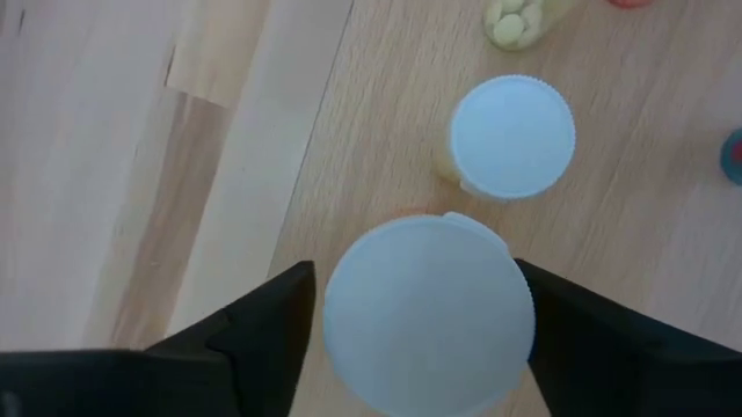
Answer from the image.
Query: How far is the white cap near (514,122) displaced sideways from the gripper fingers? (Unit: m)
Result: 0.019 m right
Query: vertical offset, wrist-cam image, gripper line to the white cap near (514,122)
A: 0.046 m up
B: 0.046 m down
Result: A
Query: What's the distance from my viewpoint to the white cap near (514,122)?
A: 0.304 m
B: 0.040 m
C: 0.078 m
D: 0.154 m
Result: C
